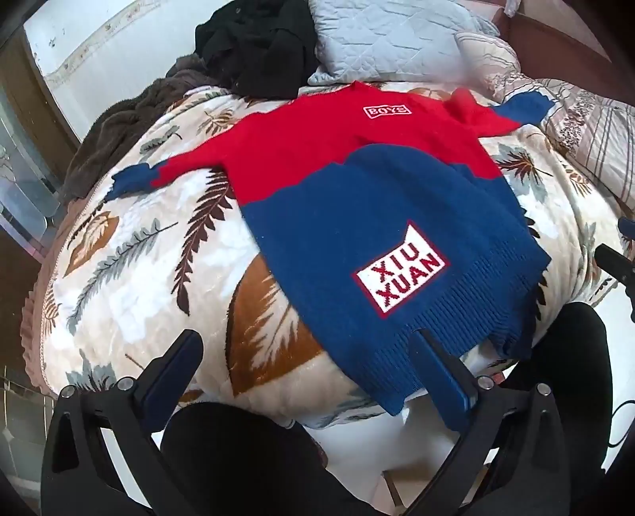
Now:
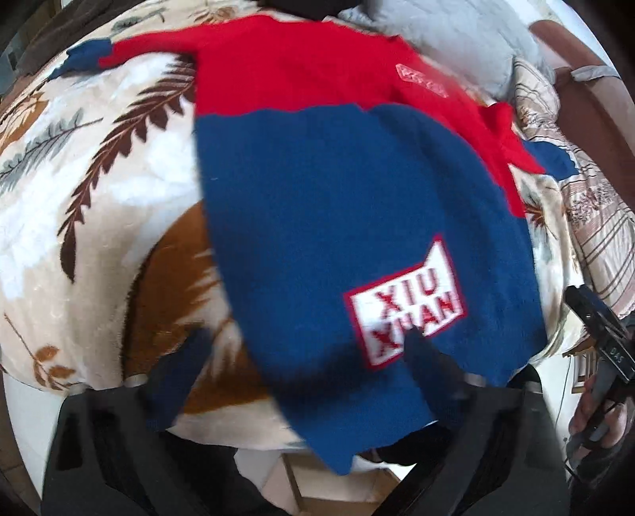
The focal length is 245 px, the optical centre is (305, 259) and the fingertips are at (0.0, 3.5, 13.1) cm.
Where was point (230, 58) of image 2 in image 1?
[245, 160]
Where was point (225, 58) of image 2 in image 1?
[242, 161]
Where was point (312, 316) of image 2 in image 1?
[336, 292]
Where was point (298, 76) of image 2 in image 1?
[293, 156]
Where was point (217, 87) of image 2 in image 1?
[246, 184]
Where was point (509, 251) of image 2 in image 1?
[470, 210]
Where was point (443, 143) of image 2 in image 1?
[400, 161]
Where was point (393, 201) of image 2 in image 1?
[372, 213]
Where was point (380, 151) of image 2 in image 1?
[356, 187]
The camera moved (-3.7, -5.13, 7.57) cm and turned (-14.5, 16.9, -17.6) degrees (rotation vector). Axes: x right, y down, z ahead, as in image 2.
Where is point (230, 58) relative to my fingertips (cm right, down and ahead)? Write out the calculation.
Match in image 1: (245, 160)
Lens distortion: too large to triangulate
Estimated depth: about 15.6 cm
Right of the camera: about -6.7 cm
Down from the camera: about -18.0 cm
Offset = (right, down, depth) - fingertips = (-6.7, -18.0, 15.6) - (0.0, 3.5, 13.1) = (-6.7, -21.5, 2.5) cm
Between the fingers? no
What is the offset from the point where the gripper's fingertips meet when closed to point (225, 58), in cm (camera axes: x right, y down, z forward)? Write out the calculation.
Match in image 1: (242, 161)
Lens distortion: too large to triangulate
Estimated depth: about 15.5 cm
Right of the camera: about -7.2 cm
Down from the camera: about -18.0 cm
Offset = (right, down, depth) - fingertips = (-7.2, -18.0, 15.5) - (0.0, 3.5, 13.1) = (-7.2, -21.5, 2.4) cm
Between the fingers? no
